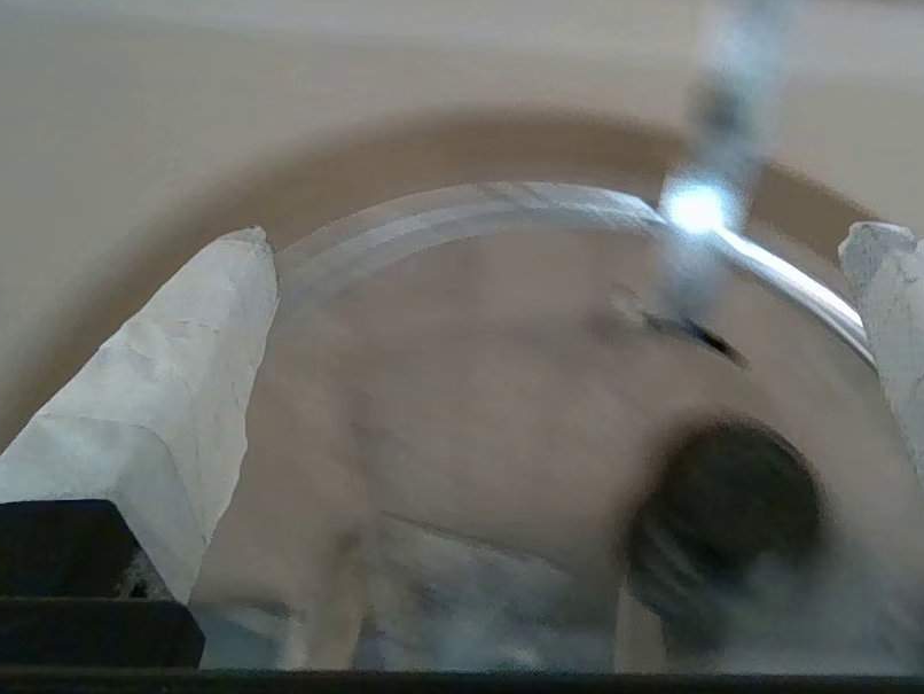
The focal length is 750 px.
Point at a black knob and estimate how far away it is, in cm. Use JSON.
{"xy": [725, 511], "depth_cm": 17.1}
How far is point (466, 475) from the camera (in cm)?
19.6
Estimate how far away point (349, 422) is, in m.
0.201
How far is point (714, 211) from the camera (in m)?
0.210
